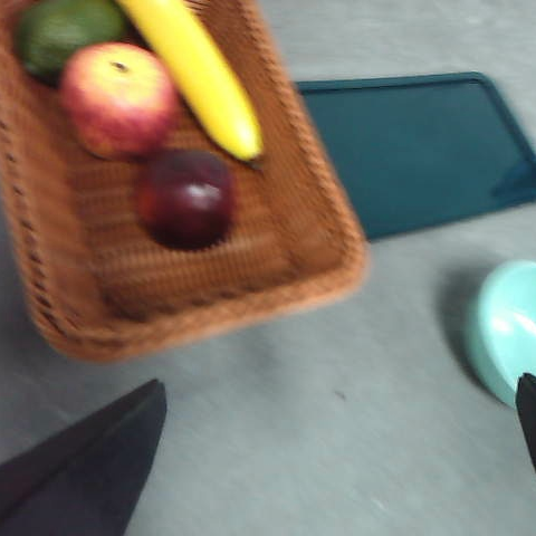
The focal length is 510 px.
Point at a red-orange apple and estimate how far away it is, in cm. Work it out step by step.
Location: (116, 96)
Edges: (73, 121), (168, 74)
Apparent size = √((168 − 73)² + (121 − 74)²) = 106 px
True size ≈ 6.6 cm
Distance from the camera = focal length × true size / apparent size = 510 × 6.6 / 106 = 31.8 cm
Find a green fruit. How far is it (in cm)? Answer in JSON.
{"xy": [61, 28], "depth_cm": 33.2}
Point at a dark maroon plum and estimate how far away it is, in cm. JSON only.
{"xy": [187, 197], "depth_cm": 30.7}
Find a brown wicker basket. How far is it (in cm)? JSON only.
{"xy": [313, 225], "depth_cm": 36.1}
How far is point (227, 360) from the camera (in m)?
0.340
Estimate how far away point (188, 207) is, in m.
0.309
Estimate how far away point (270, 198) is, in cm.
38.7
